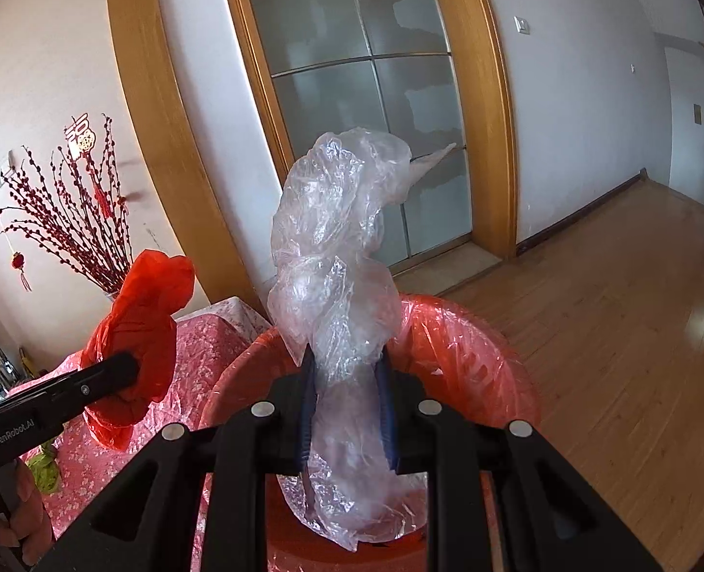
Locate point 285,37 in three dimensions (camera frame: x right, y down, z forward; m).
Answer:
(-0.253, -0.952, 0.832)

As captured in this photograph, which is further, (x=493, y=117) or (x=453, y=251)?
(x=453, y=251)

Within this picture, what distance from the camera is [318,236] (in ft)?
0.328

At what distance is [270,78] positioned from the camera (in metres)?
0.670

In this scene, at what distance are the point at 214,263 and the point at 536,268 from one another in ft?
4.829

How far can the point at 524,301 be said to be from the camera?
1.190 meters

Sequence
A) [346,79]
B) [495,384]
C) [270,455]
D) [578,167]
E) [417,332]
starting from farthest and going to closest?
[578,167], [346,79], [417,332], [495,384], [270,455]

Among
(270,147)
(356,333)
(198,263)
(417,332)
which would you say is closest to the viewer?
(356,333)

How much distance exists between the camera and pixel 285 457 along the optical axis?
0.063m

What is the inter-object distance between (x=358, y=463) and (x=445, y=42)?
5.286 ft

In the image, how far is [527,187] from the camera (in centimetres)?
125.3

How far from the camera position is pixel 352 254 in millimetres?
97

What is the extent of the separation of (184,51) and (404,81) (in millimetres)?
931

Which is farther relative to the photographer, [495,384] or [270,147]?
[270,147]

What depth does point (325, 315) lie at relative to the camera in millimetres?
96

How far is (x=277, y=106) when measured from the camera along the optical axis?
2.359ft

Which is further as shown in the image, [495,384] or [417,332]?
[417,332]

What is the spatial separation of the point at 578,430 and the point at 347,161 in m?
1.051

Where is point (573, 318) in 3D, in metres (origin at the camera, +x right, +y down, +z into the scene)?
(0.950, 0.145, 1.026)

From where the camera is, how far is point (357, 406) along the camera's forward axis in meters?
0.095

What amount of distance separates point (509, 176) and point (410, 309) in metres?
1.208

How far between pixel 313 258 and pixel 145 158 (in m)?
0.854

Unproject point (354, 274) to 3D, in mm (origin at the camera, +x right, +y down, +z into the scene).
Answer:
(1, -4, 95)
